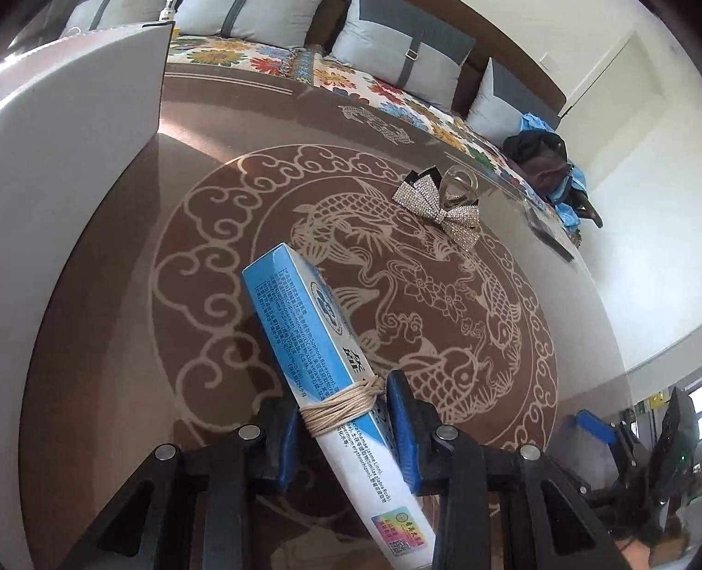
[request] Figure out whether the spot at pixel [166, 207] or the spot at pixel [437, 124] is nearer the camera. Reply in plain English.
[reply] That's the spot at pixel [166, 207].
[request] How much farther than the spot at pixel [395, 459] is the spot at pixel [538, 190] from the camera? No need to be exact. Reply in plain English.
[reply] The spot at pixel [538, 190] is farther by 37 inches.
[request] Work out how far the spot at pixel [495, 242] is from the spot at pixel [437, 124]. No need to be exact. Reply in plain English.
[reply] About 28 inches.
[request] The spot at pixel [495, 242] — depth? No need to be exact. Reply in plain English.
[reply] Roughly 12 inches.
[request] How far away does the spot at pixel [478, 373] sit from the point where this was shot? No need to be exact. Reply in plain English.
[reply] 7 inches, roughly.
[request] I want to know how far the spot at pixel [157, 346] is from the camera. No need to be exact. Reply in plain English.
[reply] Looks like 4 inches.
[request] Measure the straight-line distance from the spot at pixel [478, 373] to the spot at pixel [395, 459]. No need to be exact. Reply in plain English.
[reply] It's about 5 inches.
